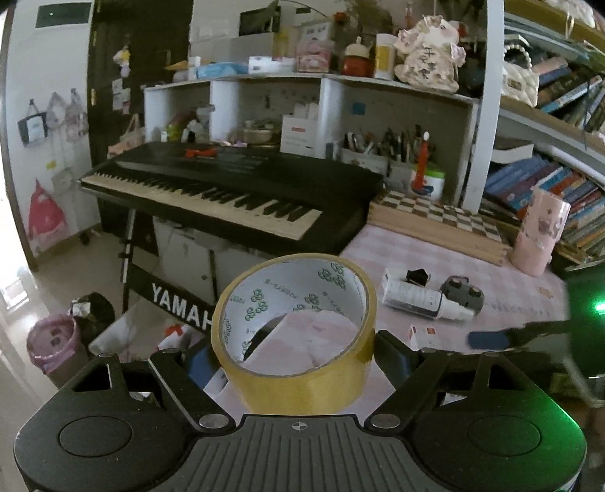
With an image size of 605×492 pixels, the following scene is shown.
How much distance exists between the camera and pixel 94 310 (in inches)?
36.14

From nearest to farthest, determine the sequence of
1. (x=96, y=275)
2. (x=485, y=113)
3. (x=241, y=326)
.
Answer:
(x=241, y=326), (x=485, y=113), (x=96, y=275)

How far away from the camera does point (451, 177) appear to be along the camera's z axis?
77.5 centimetres

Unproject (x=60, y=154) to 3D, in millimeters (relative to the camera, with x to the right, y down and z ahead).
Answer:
(-1713, -692, 1482)

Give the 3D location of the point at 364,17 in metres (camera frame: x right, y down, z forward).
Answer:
(0.170, -0.632, 0.612)

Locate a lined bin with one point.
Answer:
(53,343)

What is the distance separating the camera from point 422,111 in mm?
780

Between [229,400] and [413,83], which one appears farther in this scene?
[413,83]

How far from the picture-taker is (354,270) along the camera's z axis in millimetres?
144

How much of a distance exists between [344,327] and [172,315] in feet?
2.626

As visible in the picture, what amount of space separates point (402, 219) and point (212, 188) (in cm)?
41.4

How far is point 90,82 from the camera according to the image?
4.745 feet

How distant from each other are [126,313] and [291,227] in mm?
920

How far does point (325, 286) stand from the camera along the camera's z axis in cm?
16.3

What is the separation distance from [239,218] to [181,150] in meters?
0.500

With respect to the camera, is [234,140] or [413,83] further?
[234,140]

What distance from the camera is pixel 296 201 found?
0.574 metres

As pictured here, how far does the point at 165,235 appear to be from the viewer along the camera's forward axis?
120.4 cm
